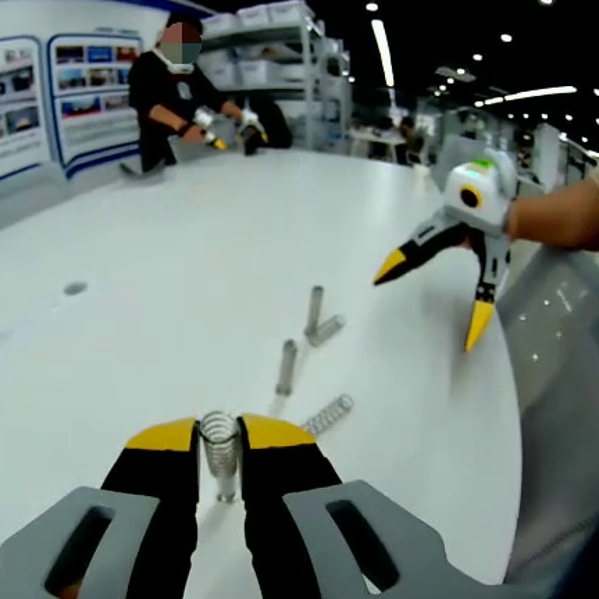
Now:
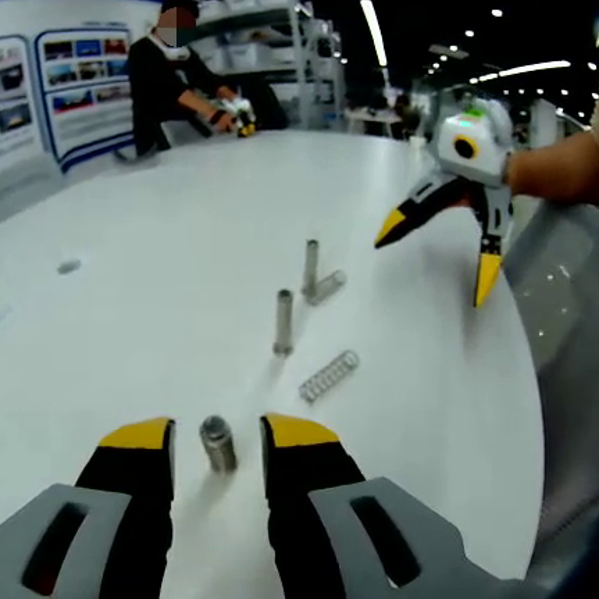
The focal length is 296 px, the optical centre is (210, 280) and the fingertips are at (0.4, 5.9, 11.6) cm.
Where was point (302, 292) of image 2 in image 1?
[305, 334]
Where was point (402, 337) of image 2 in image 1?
[395, 380]
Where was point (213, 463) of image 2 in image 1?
[219, 491]
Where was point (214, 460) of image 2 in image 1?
[220, 488]
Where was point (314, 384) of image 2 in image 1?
[312, 425]
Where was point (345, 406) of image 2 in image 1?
[339, 446]
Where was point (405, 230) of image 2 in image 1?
[404, 269]
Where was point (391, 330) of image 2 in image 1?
[385, 372]
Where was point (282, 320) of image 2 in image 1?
[286, 366]
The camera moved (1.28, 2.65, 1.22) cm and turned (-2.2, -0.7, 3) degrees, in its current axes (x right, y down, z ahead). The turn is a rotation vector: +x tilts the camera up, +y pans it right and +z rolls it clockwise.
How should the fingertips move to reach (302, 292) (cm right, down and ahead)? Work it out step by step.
Match in image 1: (305, 334)
Lens distortion: small
With the camera's turn undone = (305, 334) rotated by (2.2, 0.7, -3) degrees = (311, 317)
Disparity in y = 317 - 292 = 25 px
Pixels from centre = 317 - 280 = 37 px
Depth = (focal length * move down - pixels from centre * move ahead) / disparity = (296 * 2.65 - 37 * 1.22) / 25 = (784.4 - 45.14) / 25 = 739.26 / 25 = 29.6 cm
Right of the camera: about 9.5 cm
Down from the camera: about 1.2 cm
From the fingertips = (right, down, depth) - fingertips = (9.5, 1.2, 29.6) - (0.4, 5.9, 11.6) = (9.1, -4.7, 18.0) cm
Between the fingers? no
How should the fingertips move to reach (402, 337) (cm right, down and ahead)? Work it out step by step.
Match in image 1: (395, 380)
Lens distortion: too large to triangulate
Estimated depth: about 22.1 cm
Right of the camera: about 17.1 cm
Down from the camera: about 5.0 cm
From the fingertips = (right, down, depth) - fingertips = (17.1, 5.0, 22.1) - (0.4, 5.9, 11.6) = (16.7, -0.9, 10.5) cm
Between the fingers? no
